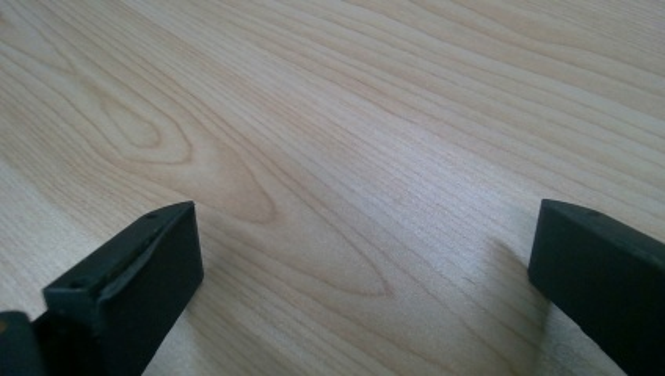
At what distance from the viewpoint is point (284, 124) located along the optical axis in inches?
4.68

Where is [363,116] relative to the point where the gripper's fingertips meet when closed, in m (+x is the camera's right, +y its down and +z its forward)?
(0.002, -0.032, 0.008)

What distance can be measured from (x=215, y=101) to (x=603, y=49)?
153 mm

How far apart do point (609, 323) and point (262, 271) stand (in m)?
0.078

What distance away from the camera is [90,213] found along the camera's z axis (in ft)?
0.341

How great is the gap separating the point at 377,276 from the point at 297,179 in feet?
0.127

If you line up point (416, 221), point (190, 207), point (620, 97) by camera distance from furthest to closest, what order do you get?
point (620, 97) > point (416, 221) > point (190, 207)

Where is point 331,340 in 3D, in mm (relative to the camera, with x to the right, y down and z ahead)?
(0, 39, 87)

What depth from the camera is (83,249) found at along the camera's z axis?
0.099 meters

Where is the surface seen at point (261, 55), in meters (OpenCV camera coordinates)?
(-0.028, -0.052, 0.135)

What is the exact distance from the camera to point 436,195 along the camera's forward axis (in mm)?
106

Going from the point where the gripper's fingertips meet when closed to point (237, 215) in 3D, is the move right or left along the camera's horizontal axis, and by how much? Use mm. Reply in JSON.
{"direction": "left", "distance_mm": 37}

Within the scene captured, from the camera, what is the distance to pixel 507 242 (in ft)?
0.326

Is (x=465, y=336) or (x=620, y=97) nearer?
(x=465, y=336)

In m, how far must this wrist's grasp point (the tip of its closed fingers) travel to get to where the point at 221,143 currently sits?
0.051

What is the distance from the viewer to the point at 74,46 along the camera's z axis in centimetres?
13.8

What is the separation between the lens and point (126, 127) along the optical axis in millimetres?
119

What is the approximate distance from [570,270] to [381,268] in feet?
0.145

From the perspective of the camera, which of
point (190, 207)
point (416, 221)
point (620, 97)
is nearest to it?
point (190, 207)

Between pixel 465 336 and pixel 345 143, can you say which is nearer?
pixel 465 336

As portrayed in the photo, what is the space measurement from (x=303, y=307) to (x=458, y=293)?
4.2 centimetres

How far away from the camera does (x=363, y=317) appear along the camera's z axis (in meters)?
0.090

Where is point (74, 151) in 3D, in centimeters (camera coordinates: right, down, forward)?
(-8.7, -1.2, 11.4)

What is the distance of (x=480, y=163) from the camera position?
0.112 metres

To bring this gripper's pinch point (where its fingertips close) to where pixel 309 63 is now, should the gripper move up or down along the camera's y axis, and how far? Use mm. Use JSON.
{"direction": "up", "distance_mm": 55}

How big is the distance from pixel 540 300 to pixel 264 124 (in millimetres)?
100

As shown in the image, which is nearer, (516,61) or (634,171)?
(634,171)
